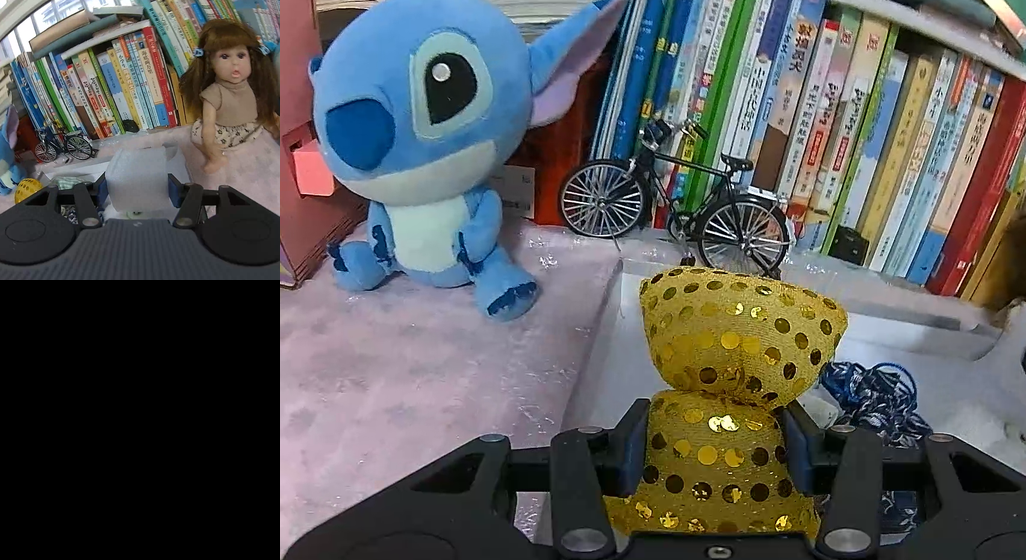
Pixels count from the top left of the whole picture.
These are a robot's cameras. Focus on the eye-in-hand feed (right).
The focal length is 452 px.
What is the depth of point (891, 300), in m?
0.385
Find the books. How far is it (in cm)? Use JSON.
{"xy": [842, 121], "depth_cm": 35.4}
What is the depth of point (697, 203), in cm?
34.6
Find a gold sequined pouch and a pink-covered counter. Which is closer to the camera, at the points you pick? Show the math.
Gold sequined pouch: pixel (740, 355), depth ≈ 14.0 cm
Pink-covered counter: pixel (391, 379), depth ≈ 18.4 cm
Comparison: 14.0 < 18.4
Closer to the camera: gold sequined pouch
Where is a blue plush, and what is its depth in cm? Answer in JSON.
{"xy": [427, 163], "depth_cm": 18.1}
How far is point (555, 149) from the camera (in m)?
0.308
